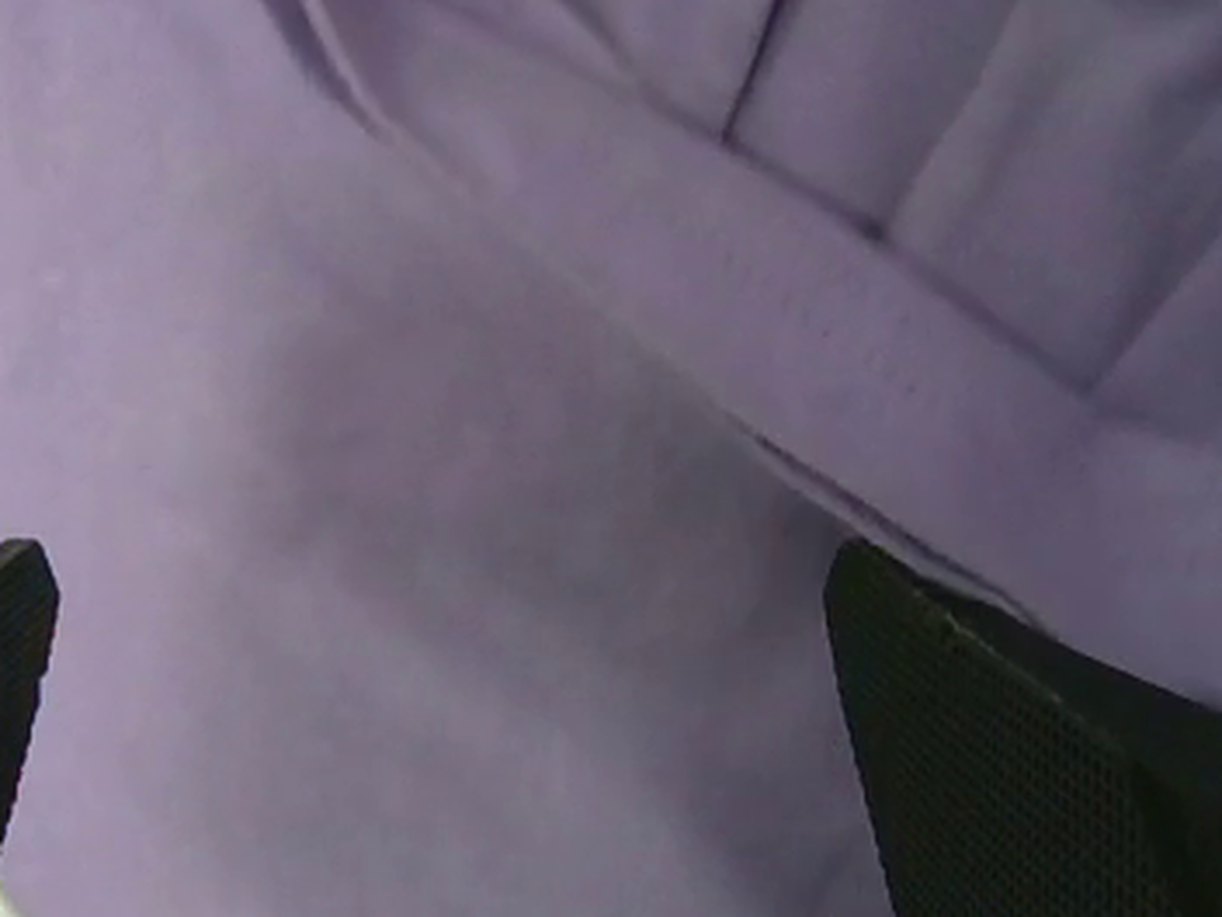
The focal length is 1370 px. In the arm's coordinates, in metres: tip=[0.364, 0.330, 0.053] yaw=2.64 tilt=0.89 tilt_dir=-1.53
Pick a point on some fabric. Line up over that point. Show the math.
Fabric: at (605, 81)
Spot straight below the gripper: (547, 523)
Gap right in the picture: about 0.006 m
Gap up in the picture: about 0.053 m
Picture right, in the arm's axes = (cos(yaw), sin(yaw)) = (cos(2.64), sin(2.64)) = (-0.877, 0.481)
Picture up, in the arm's axes = (-sin(yaw), cos(yaw)) = (-0.481, -0.877)
Move = gap right * picture right + gap up * picture up = 0.006 * (-0.877, 0.481) + 0.053 * (-0.481, -0.877) = (-0.031, -0.044) m
Goal = tip + move = (0.364, 0.330) + (-0.031, -0.044) = (0.333, 0.286) m
Distance to move = sqrt((-0.031)^2 + (-0.044)^2) = 0.054 m
Lined up already (within 0.02 m)? 0.054 >= 0.02, so no
